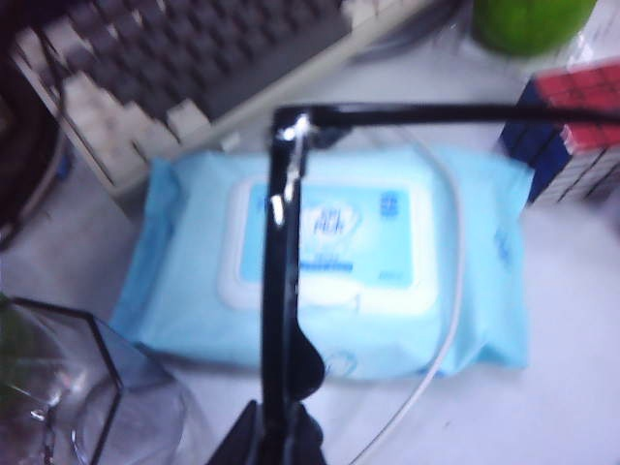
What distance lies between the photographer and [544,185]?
0.265m

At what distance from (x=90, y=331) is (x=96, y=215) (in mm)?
152

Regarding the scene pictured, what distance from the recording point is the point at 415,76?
0.338 meters

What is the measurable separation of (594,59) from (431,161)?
0.176m

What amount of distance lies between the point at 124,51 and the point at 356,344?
24.3 cm

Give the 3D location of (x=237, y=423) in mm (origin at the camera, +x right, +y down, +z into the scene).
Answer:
(-15, 36, 85)

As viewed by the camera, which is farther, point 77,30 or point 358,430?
point 77,30

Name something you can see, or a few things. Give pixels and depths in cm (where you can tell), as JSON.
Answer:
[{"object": "glasses", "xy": [281, 252]}, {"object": "tissue pack", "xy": [329, 257], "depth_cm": 23.4}]

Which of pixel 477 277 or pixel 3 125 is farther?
pixel 3 125

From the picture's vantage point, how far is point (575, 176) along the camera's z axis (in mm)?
256

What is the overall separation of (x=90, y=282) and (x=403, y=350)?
7.84 inches

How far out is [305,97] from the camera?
0.331m

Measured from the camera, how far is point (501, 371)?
0.816 ft

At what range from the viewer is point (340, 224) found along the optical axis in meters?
0.242

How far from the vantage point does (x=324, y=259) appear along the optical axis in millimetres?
234

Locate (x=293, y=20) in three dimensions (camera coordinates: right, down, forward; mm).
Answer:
(-18, -148, 308)

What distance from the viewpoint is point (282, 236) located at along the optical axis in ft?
0.247

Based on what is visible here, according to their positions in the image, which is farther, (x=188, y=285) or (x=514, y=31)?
(x=514, y=31)
